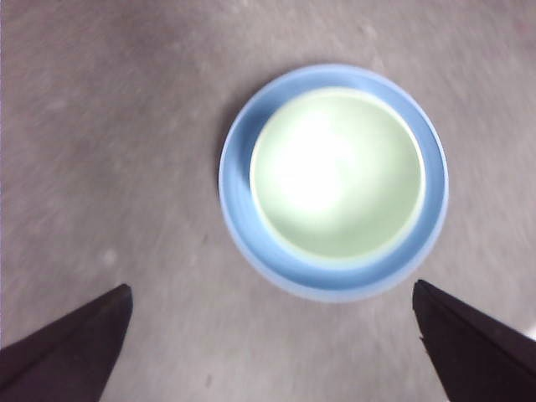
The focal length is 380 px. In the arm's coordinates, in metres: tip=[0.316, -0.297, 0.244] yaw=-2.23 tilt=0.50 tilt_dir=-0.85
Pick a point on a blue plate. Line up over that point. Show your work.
Blue plate: at (304, 278)
Spot straight below the gripper: (250, 265)
Error right in the picture ≈ 0.046 m
Error up in the picture ≈ -0.011 m
Picture right, in the arm's axes = (cos(yaw), sin(yaw)) = (cos(-2.23), sin(-2.23)) = (-0.612, -0.790)
Picture up, in the arm's axes = (-sin(yaw), cos(yaw)) = (0.790, -0.612)
Move = error right * picture right + error up * picture up = 0.046 * (-0.612, -0.790) + (-0.011) * (0.790, -0.612) = (-0.037, -0.030) m
Target = tip + move = (0.316, -0.297) + (-0.037, -0.030) = (0.279, -0.327) m
Distance to move = sqrt((-0.037)^2 + (-0.030)^2) = 0.048 m
Lined up already (within 0.02 m)? 0.048 >= 0.02, so no
